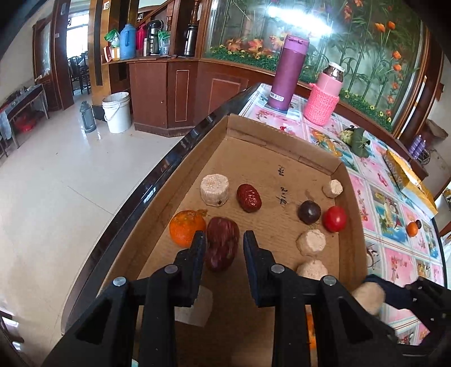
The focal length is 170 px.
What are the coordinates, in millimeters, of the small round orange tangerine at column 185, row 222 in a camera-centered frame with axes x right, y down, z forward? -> (-31, 26, 134)
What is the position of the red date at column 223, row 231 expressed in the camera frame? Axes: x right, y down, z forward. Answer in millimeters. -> (-1, 33, 137)
